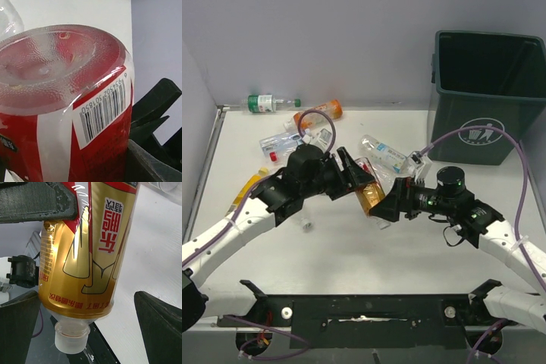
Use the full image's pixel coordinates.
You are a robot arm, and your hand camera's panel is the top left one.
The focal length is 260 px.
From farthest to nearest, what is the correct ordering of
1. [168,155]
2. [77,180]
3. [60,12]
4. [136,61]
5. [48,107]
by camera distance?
[136,61]
[60,12]
[168,155]
[77,180]
[48,107]

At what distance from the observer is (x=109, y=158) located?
115mm

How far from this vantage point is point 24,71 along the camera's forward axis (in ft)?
0.353

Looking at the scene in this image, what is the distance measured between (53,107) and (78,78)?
0.054 feet

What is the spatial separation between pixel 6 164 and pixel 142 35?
67.4 cm

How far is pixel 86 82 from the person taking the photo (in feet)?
0.308

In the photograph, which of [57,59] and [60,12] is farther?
[60,12]

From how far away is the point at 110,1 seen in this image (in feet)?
2.032

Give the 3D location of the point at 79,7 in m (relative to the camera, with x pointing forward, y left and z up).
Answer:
(0.526, 0.024, 0.163)

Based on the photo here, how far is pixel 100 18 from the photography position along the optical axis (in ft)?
1.930

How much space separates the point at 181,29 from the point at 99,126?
0.656m

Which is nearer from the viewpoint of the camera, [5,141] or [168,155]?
[5,141]

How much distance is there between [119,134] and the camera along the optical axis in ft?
0.373

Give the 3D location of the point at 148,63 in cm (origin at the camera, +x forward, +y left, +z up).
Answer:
(75.1, -15.8, 7.4)

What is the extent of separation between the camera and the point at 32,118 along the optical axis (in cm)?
8.5

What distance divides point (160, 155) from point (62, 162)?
0.162 meters

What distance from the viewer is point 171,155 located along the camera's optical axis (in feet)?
0.791

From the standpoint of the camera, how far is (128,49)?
72.2 centimetres

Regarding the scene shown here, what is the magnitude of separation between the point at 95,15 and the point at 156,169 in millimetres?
513

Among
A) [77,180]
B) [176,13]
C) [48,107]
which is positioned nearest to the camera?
[48,107]

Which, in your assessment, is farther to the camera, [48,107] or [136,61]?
[136,61]

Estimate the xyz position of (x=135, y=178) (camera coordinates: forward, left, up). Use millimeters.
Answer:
(110, -19, -37)

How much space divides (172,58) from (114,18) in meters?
0.199
